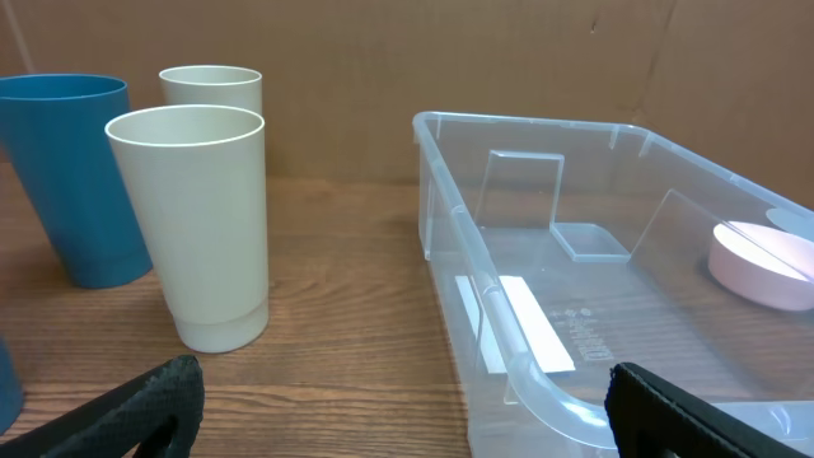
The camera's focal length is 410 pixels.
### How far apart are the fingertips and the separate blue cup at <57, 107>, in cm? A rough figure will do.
32

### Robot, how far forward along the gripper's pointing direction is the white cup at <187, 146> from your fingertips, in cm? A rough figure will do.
15

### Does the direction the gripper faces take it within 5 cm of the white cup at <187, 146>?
no

